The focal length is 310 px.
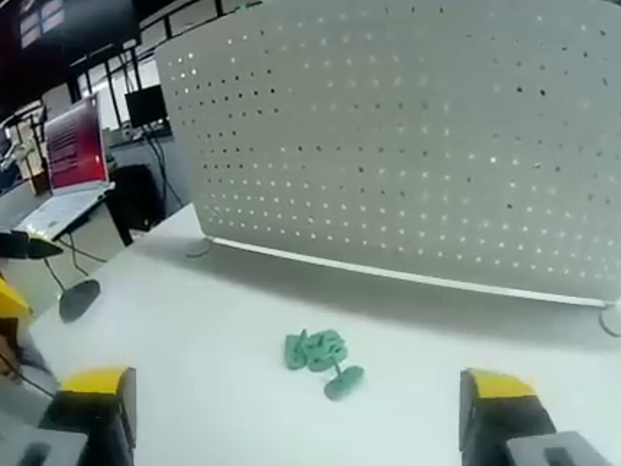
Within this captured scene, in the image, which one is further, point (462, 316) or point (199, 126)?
point (199, 126)

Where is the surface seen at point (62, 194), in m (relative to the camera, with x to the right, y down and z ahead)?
(-0.743, -0.115, 0.698)

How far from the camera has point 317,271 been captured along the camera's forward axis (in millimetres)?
450

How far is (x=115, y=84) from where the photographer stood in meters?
4.25

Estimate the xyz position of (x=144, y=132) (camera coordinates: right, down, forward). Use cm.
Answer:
(-156.7, -95.8, 248.8)

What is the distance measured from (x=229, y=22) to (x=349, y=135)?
21.5 centimetres

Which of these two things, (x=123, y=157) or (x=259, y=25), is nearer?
(x=259, y=25)

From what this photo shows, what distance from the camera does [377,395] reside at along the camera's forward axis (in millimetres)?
266

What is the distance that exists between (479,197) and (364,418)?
0.26 m

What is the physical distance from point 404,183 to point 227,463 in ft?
1.13

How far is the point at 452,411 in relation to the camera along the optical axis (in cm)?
23.1

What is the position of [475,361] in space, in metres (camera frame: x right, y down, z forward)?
(0.178, 0.137, 0.274)

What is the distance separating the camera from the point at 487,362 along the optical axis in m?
0.27

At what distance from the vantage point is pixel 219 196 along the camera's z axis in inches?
19.20

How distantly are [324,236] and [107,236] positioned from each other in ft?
9.59

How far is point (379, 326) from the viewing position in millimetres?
344

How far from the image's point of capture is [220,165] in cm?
45.2

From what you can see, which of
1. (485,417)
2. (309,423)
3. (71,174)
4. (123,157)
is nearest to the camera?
(485,417)

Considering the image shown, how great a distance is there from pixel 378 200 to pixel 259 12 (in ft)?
0.90

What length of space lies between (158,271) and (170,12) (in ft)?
15.75

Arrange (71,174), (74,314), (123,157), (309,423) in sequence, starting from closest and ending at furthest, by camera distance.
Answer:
(309,423)
(74,314)
(71,174)
(123,157)

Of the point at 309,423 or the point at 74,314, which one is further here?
the point at 74,314

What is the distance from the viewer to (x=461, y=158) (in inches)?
11.49
